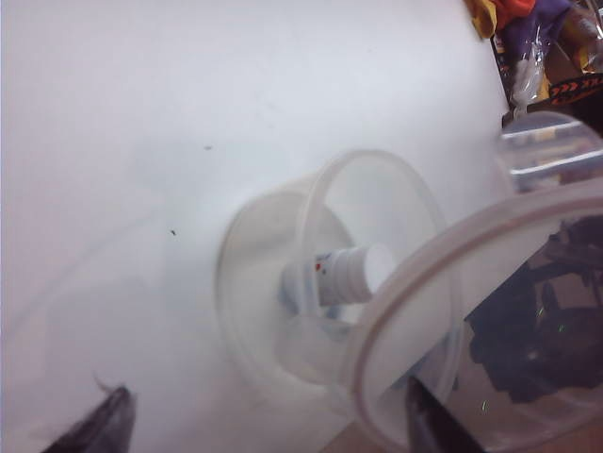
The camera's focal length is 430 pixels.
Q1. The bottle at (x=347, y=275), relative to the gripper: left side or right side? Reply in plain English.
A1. Going by the photo, right.

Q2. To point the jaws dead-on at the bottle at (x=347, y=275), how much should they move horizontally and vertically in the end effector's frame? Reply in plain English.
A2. Move the gripper 3.0 centimetres to the right and 6.4 centimetres down.

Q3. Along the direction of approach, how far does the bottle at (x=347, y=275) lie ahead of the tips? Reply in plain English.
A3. Something like 13.7 centimetres.

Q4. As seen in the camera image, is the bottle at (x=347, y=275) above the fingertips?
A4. Yes.

